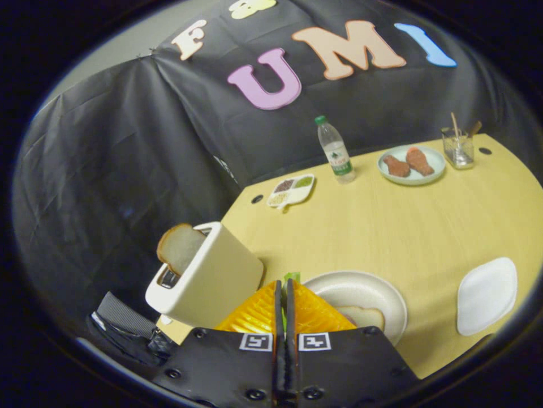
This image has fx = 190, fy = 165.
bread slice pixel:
179,247
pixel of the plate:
368,288
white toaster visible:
Y.
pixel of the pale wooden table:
402,226
